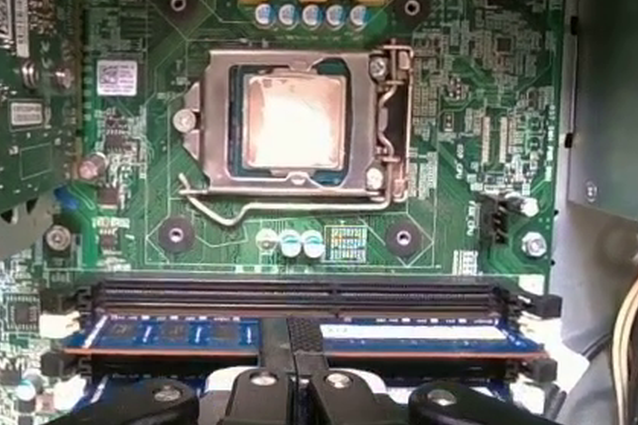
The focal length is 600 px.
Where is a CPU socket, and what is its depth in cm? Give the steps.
Pixel: (276, 124)
Endpoints: (175, 125), (408, 127)
Span in the image = √((408 - 175)² + (127 - 125)²) = 233 px
Real span ≈ 7.6 cm
Distance = focal length × real span / span in the image = 600 × 7.6 / 233 = 19.6 cm
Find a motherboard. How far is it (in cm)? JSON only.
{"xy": [209, 29], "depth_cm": 19.5}
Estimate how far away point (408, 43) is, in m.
0.20
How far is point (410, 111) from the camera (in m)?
0.19
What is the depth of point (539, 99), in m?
0.20
